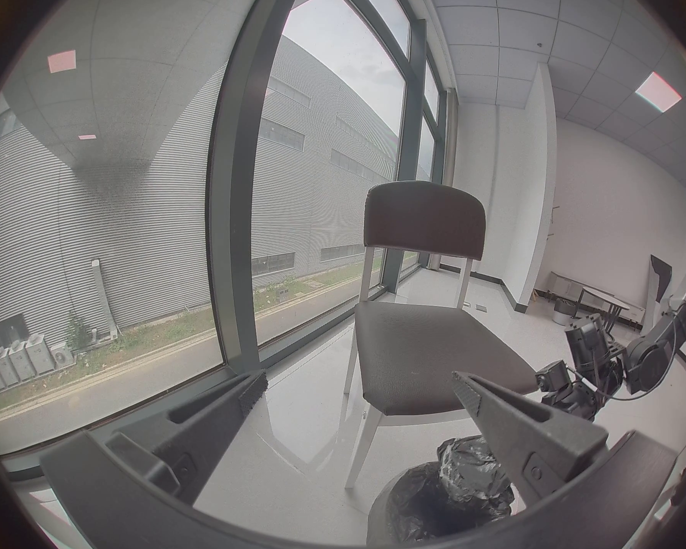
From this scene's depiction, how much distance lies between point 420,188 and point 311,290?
754mm

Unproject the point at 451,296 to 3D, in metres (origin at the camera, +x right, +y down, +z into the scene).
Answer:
(1.143, 0.232, 1.919)

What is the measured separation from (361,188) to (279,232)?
683 millimetres

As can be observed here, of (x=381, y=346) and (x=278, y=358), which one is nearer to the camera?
(x=381, y=346)

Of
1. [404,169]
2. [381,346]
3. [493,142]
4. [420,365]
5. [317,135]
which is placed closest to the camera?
[420,365]

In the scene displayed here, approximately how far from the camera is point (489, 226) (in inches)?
101.20

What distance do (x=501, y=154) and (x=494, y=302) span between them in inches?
90.51

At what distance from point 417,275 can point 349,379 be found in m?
2.102

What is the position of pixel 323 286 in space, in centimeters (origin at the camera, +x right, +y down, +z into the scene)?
(-11.4, 7.0, 115.2)

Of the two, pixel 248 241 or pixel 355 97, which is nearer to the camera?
pixel 248 241

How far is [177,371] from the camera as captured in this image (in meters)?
0.544

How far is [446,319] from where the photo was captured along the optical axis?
50.0cm

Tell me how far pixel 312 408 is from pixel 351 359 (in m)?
0.242

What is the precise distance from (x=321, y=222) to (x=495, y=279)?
9.849 ft

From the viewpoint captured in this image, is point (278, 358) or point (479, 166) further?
point (479, 166)

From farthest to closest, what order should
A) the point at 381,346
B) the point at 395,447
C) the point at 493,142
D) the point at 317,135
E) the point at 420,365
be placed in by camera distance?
the point at 493,142
the point at 317,135
the point at 395,447
the point at 381,346
the point at 420,365

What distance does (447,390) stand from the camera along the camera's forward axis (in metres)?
0.260

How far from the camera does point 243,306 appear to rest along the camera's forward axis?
0.560 metres

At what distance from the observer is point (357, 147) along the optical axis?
1.067 metres

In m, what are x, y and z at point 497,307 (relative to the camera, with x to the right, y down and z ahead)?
(1.631, 0.348, 1.740)

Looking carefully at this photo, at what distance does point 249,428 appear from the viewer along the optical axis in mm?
526

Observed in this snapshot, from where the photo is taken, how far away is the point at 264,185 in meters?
0.674

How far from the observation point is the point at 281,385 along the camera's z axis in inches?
28.90
